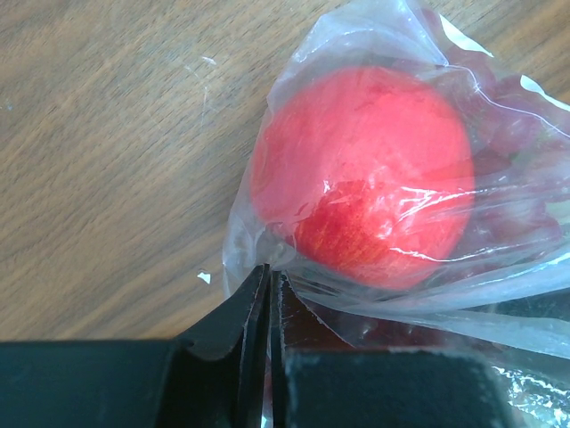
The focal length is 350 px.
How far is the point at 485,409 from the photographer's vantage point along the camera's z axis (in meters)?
0.03

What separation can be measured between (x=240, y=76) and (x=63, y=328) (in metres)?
0.18

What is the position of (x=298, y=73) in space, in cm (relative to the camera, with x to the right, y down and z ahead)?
(0.3, -6.1, 14.7)

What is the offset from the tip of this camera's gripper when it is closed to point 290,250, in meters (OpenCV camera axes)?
(0.008, -0.013, -0.033)

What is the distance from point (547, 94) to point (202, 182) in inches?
6.45

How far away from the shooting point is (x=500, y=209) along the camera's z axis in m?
0.15

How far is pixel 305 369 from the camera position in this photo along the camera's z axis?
3.3 centimetres

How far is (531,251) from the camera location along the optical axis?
0.528 ft

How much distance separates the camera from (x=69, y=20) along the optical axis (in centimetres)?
14.2

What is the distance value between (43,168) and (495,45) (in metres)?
0.21

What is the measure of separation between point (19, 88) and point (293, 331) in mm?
162

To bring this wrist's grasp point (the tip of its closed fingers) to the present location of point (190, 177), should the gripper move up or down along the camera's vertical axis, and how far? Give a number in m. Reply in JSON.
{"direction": "up", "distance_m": 0.043}

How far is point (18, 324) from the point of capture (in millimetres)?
201

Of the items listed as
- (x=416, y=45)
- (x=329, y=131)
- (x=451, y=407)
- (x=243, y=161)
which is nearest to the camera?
(x=451, y=407)

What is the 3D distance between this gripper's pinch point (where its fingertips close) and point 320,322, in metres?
0.06

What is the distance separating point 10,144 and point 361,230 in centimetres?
16.8

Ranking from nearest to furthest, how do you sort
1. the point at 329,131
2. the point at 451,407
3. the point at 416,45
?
the point at 451,407
the point at 329,131
the point at 416,45

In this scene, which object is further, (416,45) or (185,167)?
(185,167)

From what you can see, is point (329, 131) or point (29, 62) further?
point (29, 62)

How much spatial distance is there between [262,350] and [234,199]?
93 millimetres

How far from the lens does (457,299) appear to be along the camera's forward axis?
0.531ft

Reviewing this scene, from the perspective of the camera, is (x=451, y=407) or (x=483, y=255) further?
(x=483, y=255)

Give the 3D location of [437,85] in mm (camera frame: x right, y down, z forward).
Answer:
(60, -54, 141)

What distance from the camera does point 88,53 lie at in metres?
0.15

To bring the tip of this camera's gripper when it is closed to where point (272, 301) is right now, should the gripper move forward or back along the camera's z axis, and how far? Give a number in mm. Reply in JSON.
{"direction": "back", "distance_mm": 40}

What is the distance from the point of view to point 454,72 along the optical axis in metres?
0.14

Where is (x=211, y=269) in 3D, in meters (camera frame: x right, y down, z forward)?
(-0.043, 0.029, 0.188)
